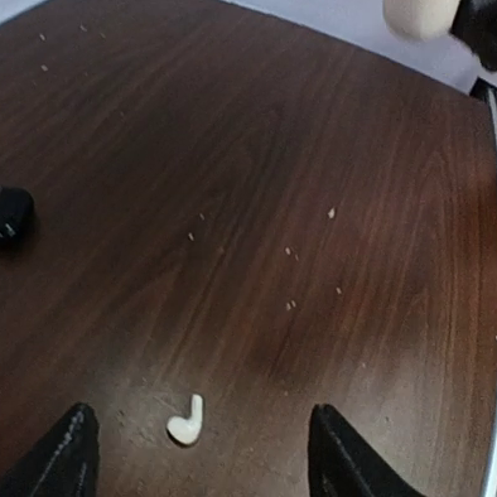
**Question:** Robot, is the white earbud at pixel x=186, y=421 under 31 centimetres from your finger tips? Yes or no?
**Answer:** Yes

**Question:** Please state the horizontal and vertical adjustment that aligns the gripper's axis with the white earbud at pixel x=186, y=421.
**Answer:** Left by 1.0 centimetres; down by 12.0 centimetres

